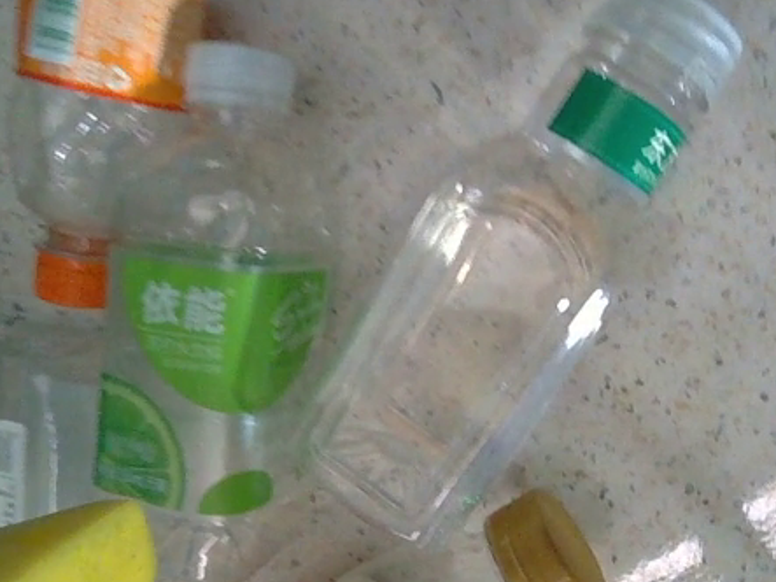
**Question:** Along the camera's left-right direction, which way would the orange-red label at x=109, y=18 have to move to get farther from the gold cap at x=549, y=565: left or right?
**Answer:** left

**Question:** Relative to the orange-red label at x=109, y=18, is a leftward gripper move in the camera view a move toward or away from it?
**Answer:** toward

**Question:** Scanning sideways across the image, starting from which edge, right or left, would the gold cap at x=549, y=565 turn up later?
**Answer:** left

